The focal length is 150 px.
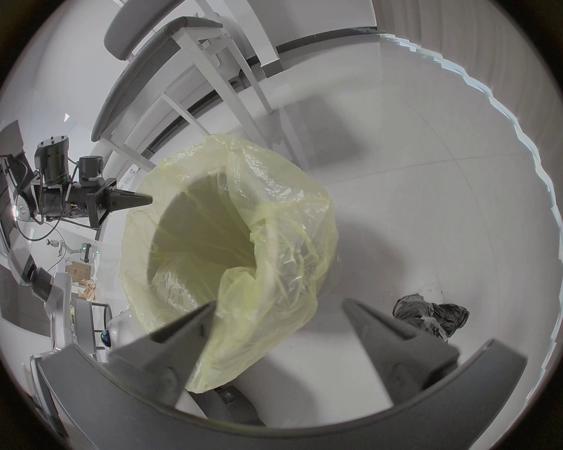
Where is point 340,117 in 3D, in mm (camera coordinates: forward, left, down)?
(434, -205, -369)

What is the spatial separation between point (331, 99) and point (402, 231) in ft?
1.840

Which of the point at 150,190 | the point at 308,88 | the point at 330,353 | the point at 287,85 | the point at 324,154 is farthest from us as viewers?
the point at 287,85

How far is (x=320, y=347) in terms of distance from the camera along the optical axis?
263 millimetres

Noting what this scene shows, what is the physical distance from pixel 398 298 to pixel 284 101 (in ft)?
2.752

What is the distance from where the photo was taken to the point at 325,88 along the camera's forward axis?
0.529m

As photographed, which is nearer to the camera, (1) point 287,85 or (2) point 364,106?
(2) point 364,106

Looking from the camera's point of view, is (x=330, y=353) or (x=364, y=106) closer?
(x=330, y=353)

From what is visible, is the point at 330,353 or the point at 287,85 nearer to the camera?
the point at 330,353

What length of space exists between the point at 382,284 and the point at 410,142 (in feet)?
1.287

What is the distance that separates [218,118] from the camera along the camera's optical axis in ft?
2.695

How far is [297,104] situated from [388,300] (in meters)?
0.754

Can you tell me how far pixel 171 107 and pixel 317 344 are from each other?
5.293ft

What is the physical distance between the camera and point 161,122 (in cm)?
92.8

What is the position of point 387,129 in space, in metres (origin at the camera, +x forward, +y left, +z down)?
(0.353, -0.322, -0.292)

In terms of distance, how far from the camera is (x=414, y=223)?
264 millimetres

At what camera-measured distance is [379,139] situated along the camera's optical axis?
353 mm

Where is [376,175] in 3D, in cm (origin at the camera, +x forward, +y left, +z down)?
(32.9, -23.8, -12.5)

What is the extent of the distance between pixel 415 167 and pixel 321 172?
0.253m

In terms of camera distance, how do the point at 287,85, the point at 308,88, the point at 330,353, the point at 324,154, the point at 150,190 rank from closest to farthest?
the point at 150,190 < the point at 330,353 < the point at 324,154 < the point at 308,88 < the point at 287,85

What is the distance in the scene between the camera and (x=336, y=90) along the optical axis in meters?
0.497

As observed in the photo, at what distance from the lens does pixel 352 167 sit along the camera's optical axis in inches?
14.25

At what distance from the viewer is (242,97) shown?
32.00 inches
